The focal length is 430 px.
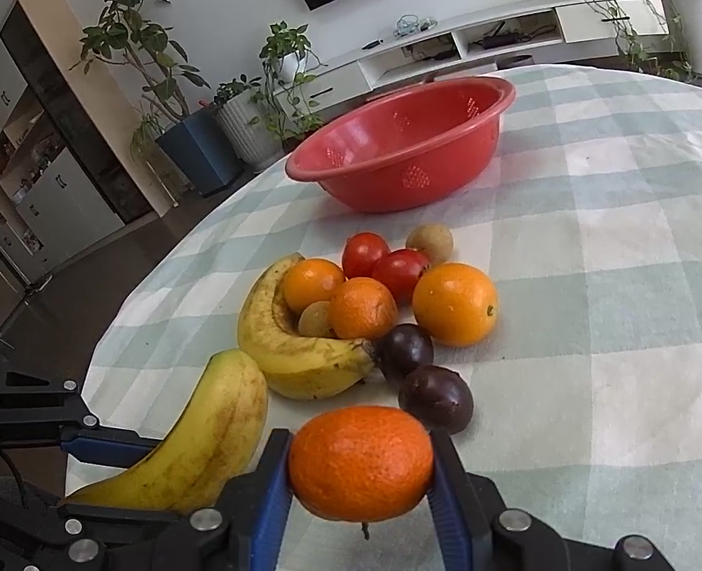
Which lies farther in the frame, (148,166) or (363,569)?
(148,166)

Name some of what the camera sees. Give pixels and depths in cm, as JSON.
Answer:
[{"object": "mandarin", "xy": [360, 462], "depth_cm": 9.4}, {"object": "checked tablecloth", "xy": [667, 339], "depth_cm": 13.9}]

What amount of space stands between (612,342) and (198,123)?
2669 millimetres

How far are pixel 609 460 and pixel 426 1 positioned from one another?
2348 mm

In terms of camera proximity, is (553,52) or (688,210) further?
(553,52)

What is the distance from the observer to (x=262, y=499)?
8.3cm

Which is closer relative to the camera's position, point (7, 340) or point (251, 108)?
point (251, 108)

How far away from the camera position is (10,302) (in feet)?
13.339

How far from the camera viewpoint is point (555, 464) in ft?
0.412

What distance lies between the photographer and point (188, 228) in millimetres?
2400

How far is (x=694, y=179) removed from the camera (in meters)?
0.199

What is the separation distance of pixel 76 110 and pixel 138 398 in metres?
3.393

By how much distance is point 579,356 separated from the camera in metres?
0.156

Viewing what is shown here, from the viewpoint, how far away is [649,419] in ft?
0.390

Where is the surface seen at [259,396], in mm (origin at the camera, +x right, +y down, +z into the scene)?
(-36, 43, 158)

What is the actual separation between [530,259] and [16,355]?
12.713 feet

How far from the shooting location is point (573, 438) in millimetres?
130

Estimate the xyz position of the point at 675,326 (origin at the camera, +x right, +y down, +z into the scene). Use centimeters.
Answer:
(13.8, 1.3, 14.1)
